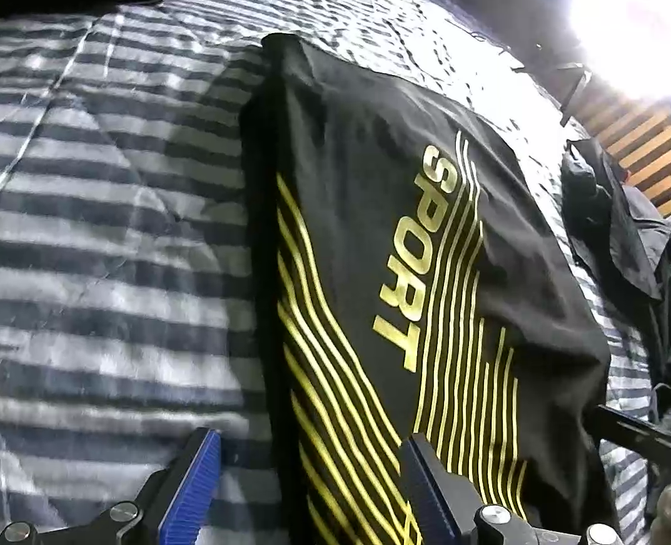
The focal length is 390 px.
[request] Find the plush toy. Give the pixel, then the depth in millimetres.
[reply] I can't find the plush toy in this picture.
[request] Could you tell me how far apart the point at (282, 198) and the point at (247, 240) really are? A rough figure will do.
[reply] approximately 26 mm
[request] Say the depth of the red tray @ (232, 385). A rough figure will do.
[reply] I can't spot any red tray.
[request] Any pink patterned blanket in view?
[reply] no
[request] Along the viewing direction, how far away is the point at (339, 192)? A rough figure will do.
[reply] approximately 191 mm
